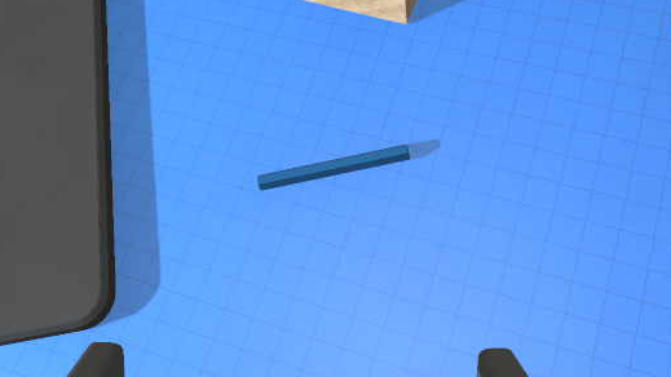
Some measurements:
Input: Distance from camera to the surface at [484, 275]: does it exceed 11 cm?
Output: yes
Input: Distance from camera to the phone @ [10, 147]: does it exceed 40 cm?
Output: no
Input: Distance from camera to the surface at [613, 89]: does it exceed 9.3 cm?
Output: yes
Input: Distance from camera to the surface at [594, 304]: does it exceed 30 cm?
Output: no
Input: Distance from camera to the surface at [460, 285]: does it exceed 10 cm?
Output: yes
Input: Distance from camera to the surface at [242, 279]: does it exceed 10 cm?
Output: yes
